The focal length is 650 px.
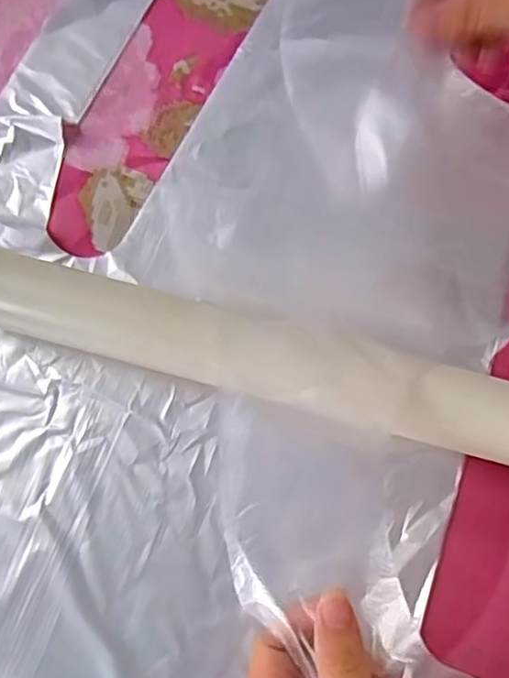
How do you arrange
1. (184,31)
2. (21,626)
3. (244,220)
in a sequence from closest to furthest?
1. (21,626)
2. (244,220)
3. (184,31)

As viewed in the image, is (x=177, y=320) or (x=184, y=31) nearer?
(x=177, y=320)

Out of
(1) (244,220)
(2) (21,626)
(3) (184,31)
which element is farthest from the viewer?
(3) (184,31)

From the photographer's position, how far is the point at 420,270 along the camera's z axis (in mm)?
354

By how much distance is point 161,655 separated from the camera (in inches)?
11.90

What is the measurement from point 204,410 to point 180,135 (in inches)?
6.36

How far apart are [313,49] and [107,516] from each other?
28.9 centimetres

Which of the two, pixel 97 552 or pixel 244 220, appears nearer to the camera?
pixel 97 552

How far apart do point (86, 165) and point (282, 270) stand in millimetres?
132

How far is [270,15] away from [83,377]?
9.36 inches

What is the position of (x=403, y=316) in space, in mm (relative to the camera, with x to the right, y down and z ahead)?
(77, -10, 345)

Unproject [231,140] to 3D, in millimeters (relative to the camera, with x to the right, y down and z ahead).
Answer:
(-14, -111, 384)

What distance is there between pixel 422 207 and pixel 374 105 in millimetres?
72

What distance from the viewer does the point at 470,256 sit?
1.176ft

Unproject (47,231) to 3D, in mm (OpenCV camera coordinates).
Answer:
(-115, -57, 366)

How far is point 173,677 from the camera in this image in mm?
299

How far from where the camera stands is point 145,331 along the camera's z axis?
32.1 centimetres

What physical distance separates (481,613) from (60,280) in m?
0.261

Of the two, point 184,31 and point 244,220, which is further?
point 184,31

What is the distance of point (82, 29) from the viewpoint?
406 millimetres

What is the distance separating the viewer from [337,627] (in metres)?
0.245

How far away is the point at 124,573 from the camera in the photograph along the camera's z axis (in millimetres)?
315

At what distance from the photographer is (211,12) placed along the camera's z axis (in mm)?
410
